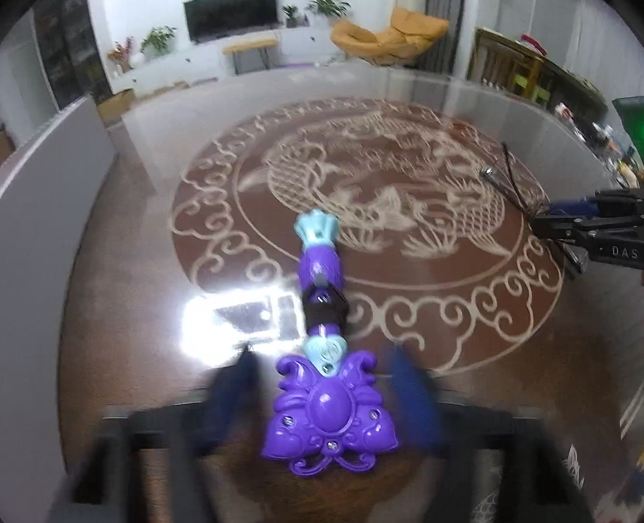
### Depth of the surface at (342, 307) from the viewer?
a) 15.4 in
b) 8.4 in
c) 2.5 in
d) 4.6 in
d)

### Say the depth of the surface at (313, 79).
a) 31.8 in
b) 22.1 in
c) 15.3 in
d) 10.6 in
c)

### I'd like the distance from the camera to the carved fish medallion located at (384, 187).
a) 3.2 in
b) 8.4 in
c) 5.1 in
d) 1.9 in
b)

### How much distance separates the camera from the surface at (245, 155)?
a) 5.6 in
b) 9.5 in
b)

